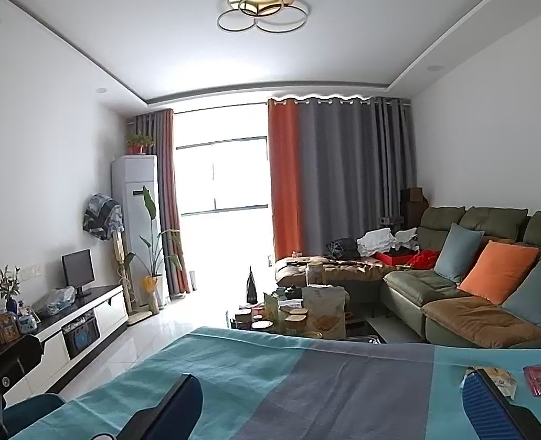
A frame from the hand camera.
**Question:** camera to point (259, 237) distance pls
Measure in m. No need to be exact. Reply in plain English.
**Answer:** From where the picture was taken, point (259, 237) is about 3.9 m away.

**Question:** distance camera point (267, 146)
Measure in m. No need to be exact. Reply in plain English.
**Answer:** The range from the camera to point (267, 146) is 3.7 m.

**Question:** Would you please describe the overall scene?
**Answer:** This is a bright, white-walled living room with a tall window at the back. The room is furnished for lounging and storage, with various household items set around it. In the foreground is a surface covered with a teal and grey cloth.

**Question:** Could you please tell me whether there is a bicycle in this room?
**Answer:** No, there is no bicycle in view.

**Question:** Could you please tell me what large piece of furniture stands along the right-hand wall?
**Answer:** A sofa with cushions.

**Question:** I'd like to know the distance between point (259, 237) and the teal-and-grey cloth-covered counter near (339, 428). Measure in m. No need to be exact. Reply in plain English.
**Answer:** The real-world distance between point (259, 237) and the teal-and-grey cloth-covered counter near (339, 428) is approximately 3.7 m.

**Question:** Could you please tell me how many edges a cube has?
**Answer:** A cube has twelve edges.

